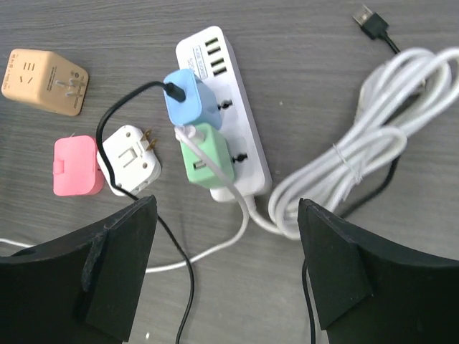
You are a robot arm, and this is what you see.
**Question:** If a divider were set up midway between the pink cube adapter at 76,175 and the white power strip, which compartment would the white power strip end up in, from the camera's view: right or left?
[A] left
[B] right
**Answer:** [B] right

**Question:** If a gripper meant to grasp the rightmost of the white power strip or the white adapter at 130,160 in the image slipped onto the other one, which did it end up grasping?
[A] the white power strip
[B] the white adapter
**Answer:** [B] the white adapter

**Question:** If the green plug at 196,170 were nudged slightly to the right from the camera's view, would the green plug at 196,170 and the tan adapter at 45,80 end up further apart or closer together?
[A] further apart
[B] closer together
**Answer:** [A] further apart

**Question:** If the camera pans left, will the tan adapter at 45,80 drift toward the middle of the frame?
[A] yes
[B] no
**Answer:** [A] yes

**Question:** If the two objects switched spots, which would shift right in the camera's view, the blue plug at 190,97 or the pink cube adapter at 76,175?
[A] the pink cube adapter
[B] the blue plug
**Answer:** [A] the pink cube adapter

